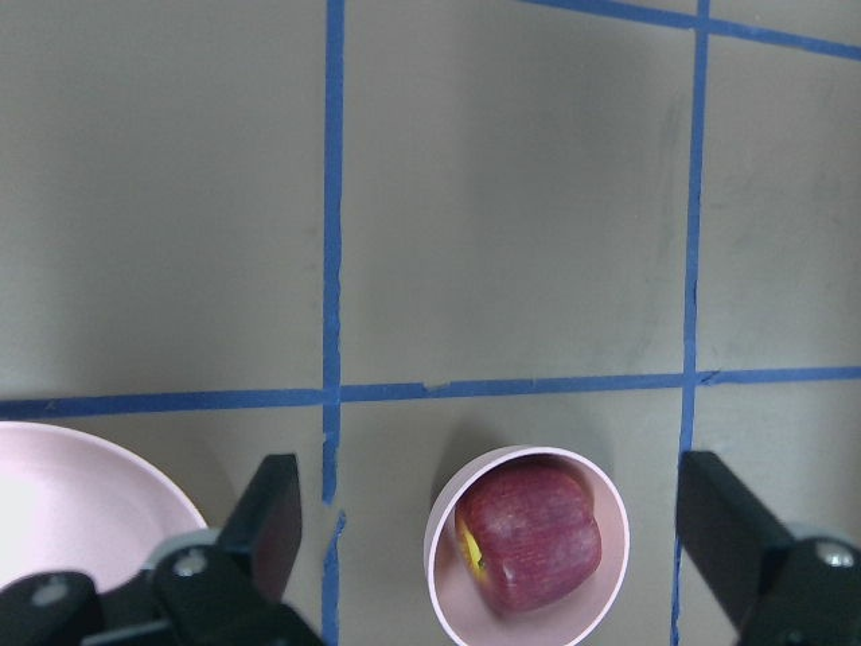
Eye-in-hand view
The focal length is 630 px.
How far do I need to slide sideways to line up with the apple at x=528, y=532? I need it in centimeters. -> Right 3.1 centimeters
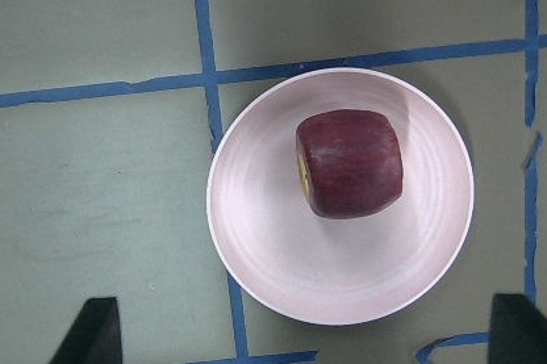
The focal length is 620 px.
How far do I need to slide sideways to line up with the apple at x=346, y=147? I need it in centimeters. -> Right 4.0 centimeters
